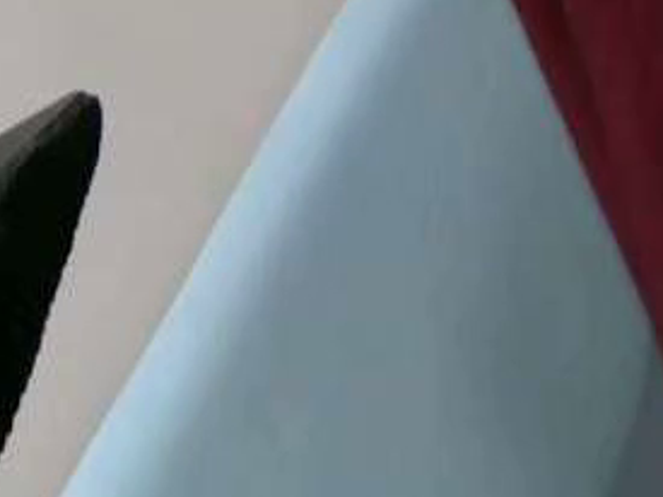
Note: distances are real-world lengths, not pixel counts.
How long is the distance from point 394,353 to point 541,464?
165 millimetres

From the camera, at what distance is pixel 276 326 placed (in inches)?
25.32

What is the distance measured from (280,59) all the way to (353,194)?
19.6 cm

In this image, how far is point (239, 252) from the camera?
659 millimetres

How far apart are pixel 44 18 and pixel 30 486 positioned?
0.306m

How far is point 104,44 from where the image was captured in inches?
28.71

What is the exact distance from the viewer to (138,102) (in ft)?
2.432

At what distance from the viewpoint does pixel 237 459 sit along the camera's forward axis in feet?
2.076

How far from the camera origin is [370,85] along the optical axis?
67.5cm

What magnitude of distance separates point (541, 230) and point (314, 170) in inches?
8.70

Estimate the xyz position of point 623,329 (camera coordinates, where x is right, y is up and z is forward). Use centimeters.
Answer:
(28.3, -5.7, 76.8)

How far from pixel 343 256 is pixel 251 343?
9.1cm

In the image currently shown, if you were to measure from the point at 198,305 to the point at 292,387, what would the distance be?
94 mm

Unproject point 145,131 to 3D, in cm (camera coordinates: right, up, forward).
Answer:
(-17.7, 8.4, 74.4)

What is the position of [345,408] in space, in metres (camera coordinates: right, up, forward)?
(0.012, -0.095, 0.650)

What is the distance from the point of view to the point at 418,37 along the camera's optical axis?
68.7cm

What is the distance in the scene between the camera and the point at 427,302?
2.223ft

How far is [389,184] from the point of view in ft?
2.195
